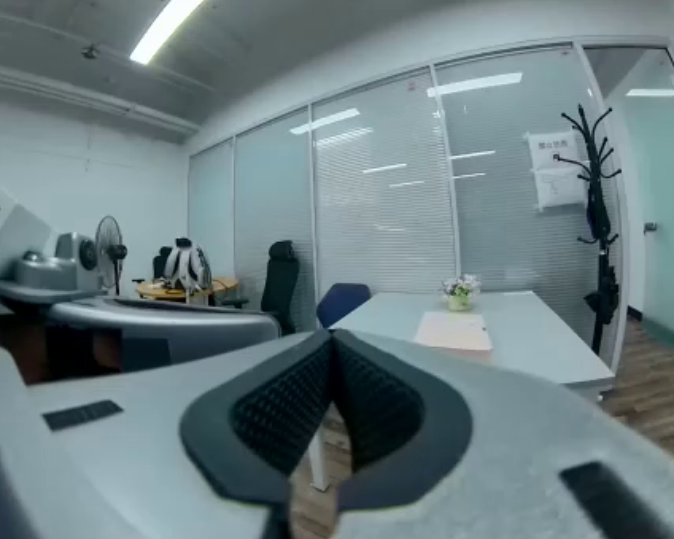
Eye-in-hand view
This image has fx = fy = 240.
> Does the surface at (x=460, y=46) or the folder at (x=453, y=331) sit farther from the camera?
The surface at (x=460, y=46)
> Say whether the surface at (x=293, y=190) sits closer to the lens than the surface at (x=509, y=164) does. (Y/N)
N
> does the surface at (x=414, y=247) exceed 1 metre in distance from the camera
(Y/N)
Y
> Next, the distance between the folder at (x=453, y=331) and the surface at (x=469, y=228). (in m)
Around 0.86 metres
